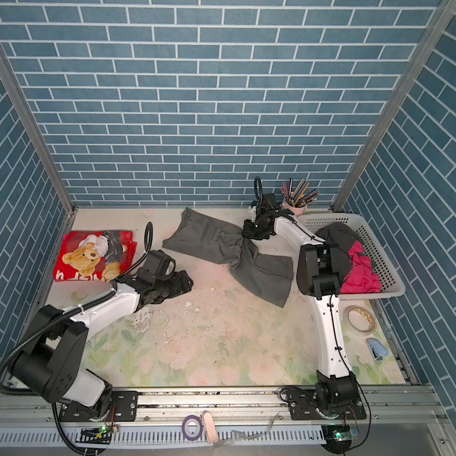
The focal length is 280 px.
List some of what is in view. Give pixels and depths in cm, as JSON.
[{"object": "white perforated plastic basket", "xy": [392, 285], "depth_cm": 91.4}, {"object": "purple tape roll", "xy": [191, 416], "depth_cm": 74.1}, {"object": "small blue object", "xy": [378, 351], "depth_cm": 82.5}, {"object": "pink tape piece", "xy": [209, 424], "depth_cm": 70.1}, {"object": "aluminium base rail", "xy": [244, 422], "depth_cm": 73.4}]
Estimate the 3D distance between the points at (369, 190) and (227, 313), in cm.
71.3
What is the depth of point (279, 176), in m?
1.147
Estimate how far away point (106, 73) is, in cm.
84.4
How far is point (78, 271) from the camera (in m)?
0.958
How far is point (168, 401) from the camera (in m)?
0.771
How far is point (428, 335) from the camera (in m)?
0.794
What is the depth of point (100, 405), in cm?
65.6
